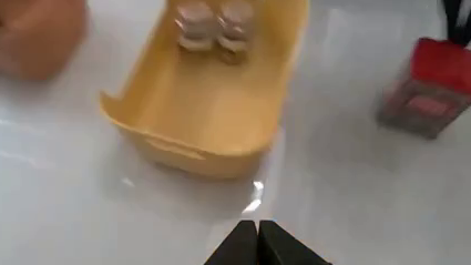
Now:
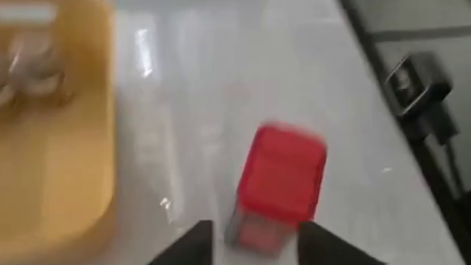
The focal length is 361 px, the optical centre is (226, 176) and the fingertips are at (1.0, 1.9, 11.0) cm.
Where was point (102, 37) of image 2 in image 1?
[292, 21]
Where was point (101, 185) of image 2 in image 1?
[251, 132]
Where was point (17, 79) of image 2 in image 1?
[215, 35]
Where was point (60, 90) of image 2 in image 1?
[245, 52]
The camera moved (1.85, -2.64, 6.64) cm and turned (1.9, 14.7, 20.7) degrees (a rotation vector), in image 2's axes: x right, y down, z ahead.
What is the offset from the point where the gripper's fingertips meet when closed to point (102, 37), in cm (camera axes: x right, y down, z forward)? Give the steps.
Same point in image 1: (292, 21)
Lens distortion: small
Without the rotation = (292, 21) rotated by (-1.9, -14.7, -20.7) degrees = (144, 37)
Shift in x = 144 - 102 = 42 px
Pixels from centre = 144 - 226 = -82 px
Depth = (focal length · move right - pixels from centre · move ahead) / shift = (361 · 1.85 - (-82) · 6.64) / 42 = (667.85 - (-544.48)) / 42 = 1212.33 / 42 = 28.9 cm
Right of the camera ≈ -10.0 cm
Down from the camera ≈ -11.2 cm
From the fingertips = (right, down, depth) - fingertips = (-10.0, -11.2, 28.9) - (1.0, 1.9, 11.0) = (-11.0, -13.1, 17.9) cm
Between the fingers? no
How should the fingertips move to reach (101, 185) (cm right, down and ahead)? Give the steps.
Same point in image 1: (251, 132)
Lens distortion: small
Without the rotation = (251, 132) rotated by (-1.9, -14.7, -20.7) degrees = (144, 154)
Shift in x = 144 - 101 = 43 px
Pixels from centre = 144 - 226 = -82 px
Depth = (focal length · move right - pixels from centre · move ahead) / shift = (361 · 1.85 - (-82) · 6.64) / 43 = (667.85 - (-544.48)) / 43 = 1212.33 / 43 = 28.2 cm
Right of the camera = (x - centre x) · depth / focal length = (101 - 226) · 28.2 / 361 = -9.8 cm
Down from the camera = (y - centre y) · depth / focal length = (185 - 176) · 28.2 / 361 = 0.7 cm
From the fingertips = (right, down, depth) - fingertips = (-9.8, 0.7, 28.2) - (1.0, 1.9, 11.0) = (-10.8, -1.2, 17.2) cm
Between the fingers? no
